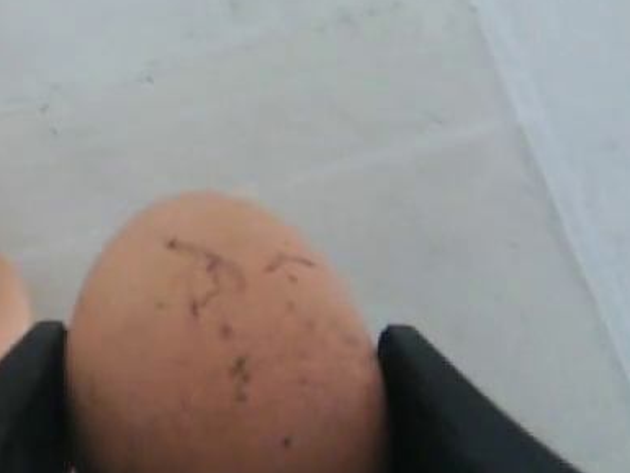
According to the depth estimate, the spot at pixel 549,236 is 19 cm from the camera.
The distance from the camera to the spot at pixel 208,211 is 11 cm.
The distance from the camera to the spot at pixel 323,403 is 9 cm.
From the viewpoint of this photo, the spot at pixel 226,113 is 20 cm away.
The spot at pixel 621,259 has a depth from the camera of 19 cm.
